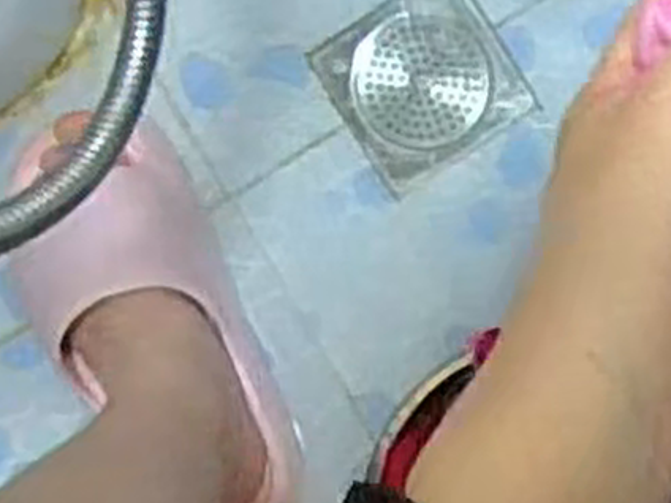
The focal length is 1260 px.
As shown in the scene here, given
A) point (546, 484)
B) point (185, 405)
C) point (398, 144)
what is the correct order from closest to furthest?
1. point (546, 484)
2. point (185, 405)
3. point (398, 144)

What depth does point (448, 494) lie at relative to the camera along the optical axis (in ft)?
0.800

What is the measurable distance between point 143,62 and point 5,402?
40.7 centimetres

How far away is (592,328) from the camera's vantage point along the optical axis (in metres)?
0.242

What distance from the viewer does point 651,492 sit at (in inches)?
9.84

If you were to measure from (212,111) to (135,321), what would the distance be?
14.8cm

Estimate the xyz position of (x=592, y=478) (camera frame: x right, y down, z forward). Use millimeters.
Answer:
(50, 44, 241)

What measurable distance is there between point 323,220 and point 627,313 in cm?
50.4

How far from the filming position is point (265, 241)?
0.745 metres

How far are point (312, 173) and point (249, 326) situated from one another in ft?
0.317

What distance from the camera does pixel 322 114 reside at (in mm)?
741

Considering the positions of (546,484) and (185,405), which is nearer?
(546,484)

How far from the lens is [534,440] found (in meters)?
0.241

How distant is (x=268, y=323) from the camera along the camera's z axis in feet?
2.429

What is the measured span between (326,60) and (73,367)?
0.227 metres

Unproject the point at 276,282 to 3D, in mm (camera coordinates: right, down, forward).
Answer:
(-34, 18, 742)

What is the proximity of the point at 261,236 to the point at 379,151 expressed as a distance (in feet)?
0.279

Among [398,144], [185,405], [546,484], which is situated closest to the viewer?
[546,484]

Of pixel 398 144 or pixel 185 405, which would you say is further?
pixel 398 144

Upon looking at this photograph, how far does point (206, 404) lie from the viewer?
0.640m

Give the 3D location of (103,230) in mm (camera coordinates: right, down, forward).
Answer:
(-129, -12, 728)

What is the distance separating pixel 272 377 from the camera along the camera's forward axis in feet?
2.408
